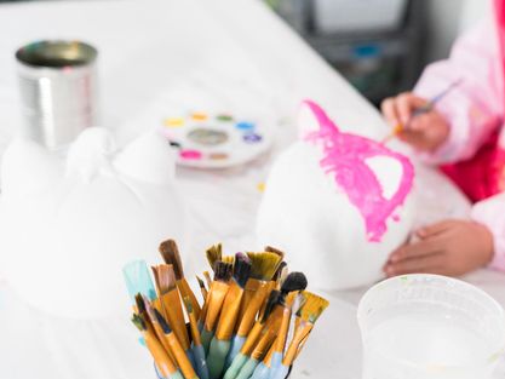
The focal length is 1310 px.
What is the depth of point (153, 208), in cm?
112.0
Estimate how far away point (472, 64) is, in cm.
153.3
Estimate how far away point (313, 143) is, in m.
1.204
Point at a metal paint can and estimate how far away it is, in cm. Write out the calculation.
Pixel: (57, 90)
Endpoints: (55, 148), (58, 40)
Apparent size = sqrt((58 - 55)**2 + (148 - 40)**2) = 108 px
Physical size ~ 11.2 cm
Distance = focal length * physical size / apparent size = 1310 * 11.2 / 108 = 135.9 cm
